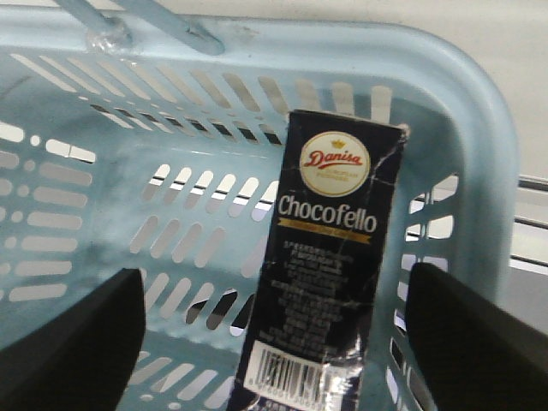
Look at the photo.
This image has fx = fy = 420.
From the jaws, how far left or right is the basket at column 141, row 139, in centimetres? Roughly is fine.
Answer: left: 10
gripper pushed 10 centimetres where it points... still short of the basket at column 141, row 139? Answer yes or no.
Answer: Yes.
